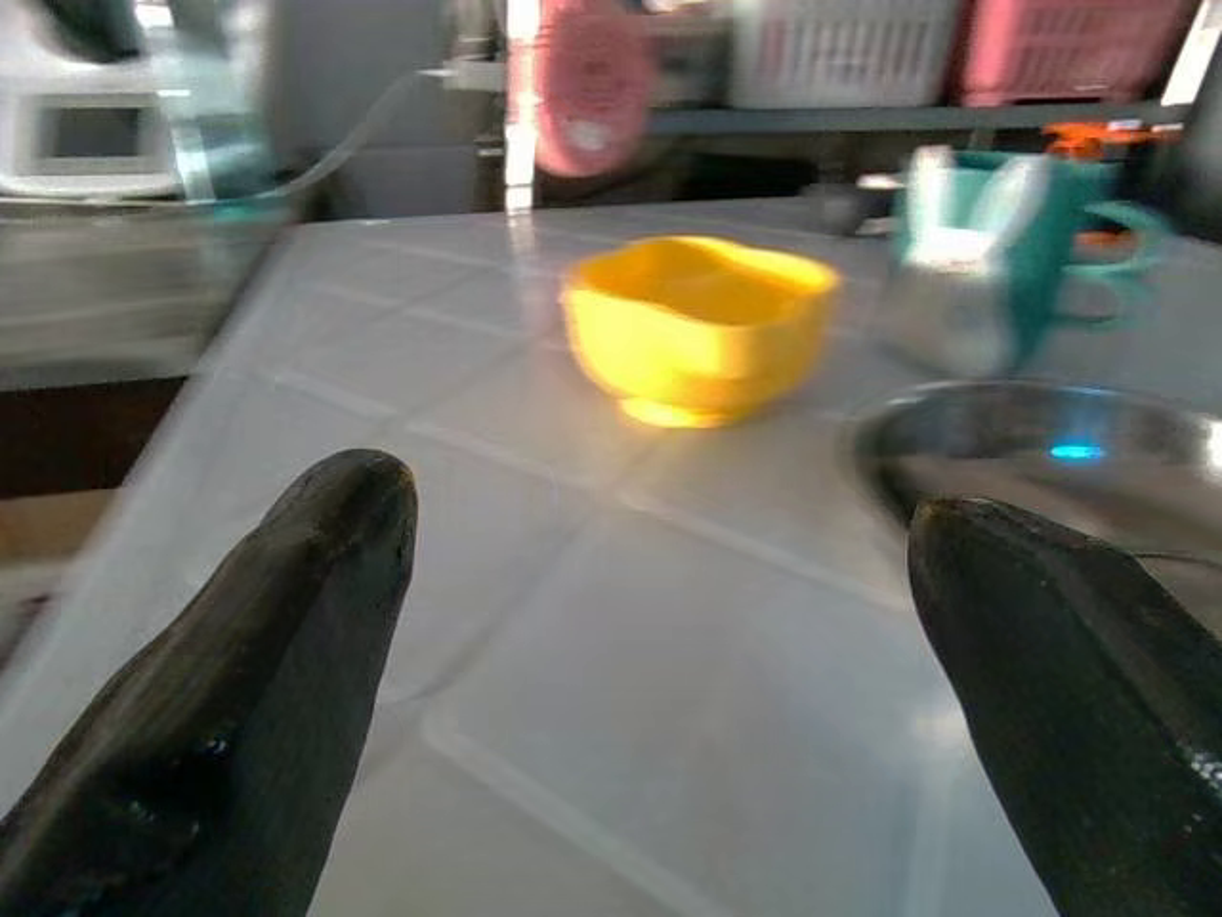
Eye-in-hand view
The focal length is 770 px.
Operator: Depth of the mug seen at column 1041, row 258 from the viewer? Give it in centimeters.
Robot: 33.0
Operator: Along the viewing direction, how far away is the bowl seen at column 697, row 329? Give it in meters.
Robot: 0.262
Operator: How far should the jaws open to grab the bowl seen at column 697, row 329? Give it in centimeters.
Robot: 10.4
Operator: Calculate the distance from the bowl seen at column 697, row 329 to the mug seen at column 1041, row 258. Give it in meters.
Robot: 0.175
